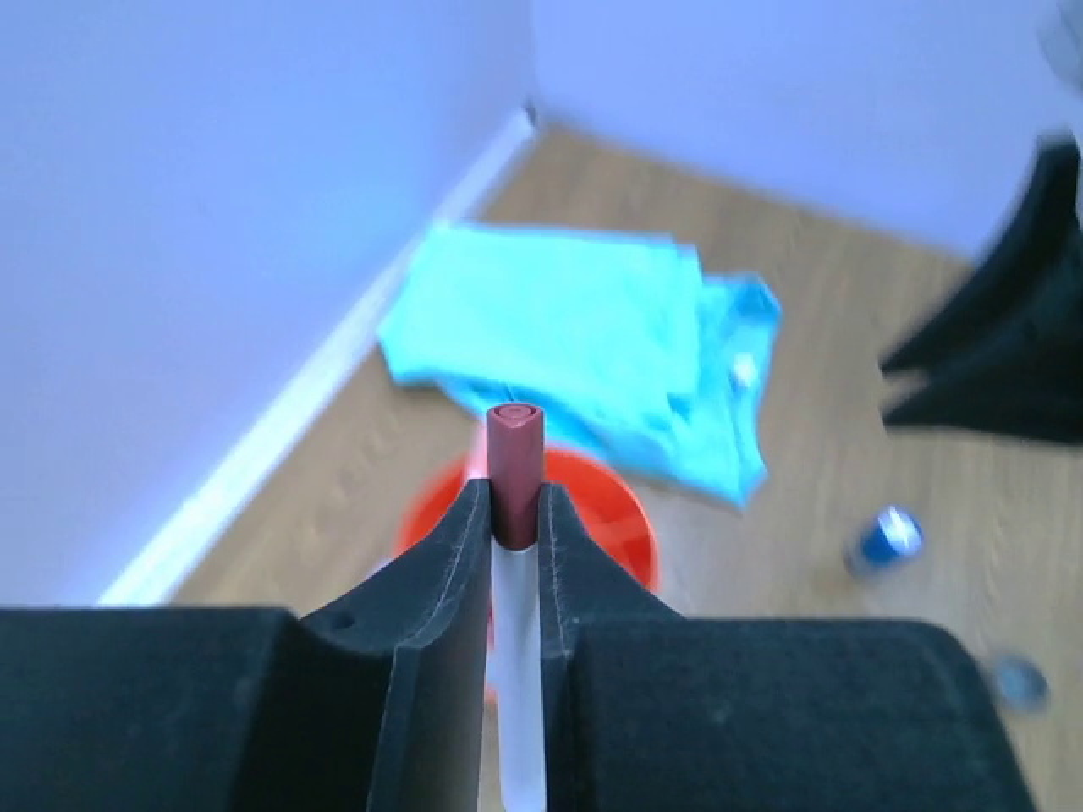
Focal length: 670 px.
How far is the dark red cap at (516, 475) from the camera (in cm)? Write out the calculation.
Actual size ≈ 3.3 cm
Opposite edges: (516, 403), (516, 550)
Size in the image = 550 - 403 = 147 px
Distance = focal length × actual size / size in the image = 670 × 3.3 / 147 = 15.0 cm
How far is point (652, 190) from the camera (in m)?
0.669
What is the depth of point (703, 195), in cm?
66.5
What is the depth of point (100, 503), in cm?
42.6
